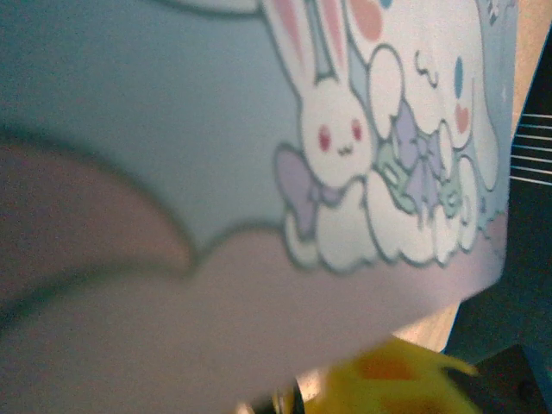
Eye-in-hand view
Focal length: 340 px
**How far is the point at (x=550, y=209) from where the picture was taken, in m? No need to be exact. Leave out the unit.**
0.55

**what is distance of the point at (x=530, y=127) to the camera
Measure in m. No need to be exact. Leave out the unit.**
0.58

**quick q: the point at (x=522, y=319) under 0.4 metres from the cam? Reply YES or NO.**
NO

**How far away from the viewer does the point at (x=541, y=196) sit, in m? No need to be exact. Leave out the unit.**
0.56

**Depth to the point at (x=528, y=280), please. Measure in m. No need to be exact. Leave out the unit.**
0.57

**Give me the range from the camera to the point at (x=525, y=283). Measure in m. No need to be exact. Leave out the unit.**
0.57

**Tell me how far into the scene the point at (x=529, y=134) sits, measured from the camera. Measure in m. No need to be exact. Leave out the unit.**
0.58

